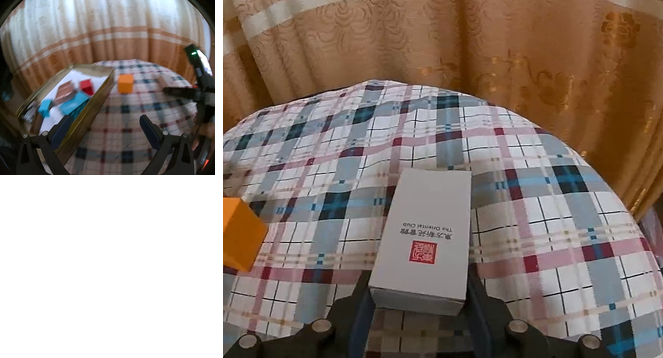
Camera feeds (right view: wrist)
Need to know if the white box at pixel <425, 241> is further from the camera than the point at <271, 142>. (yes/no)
No

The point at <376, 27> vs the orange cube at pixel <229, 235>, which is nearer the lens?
The orange cube at pixel <229, 235>

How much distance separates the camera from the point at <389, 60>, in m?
Around 0.301 meters

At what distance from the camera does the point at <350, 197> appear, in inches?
Around 6.6 inches

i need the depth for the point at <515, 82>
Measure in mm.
Around 409 millimeters

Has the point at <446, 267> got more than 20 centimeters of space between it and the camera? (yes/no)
No

